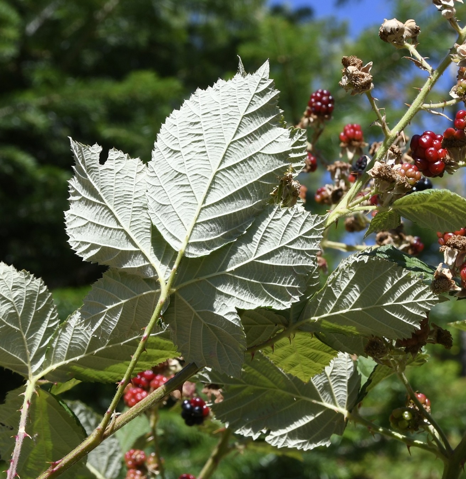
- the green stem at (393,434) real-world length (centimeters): 5
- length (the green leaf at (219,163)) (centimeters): 7
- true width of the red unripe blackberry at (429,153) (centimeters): 2
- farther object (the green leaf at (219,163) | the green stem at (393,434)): green stem
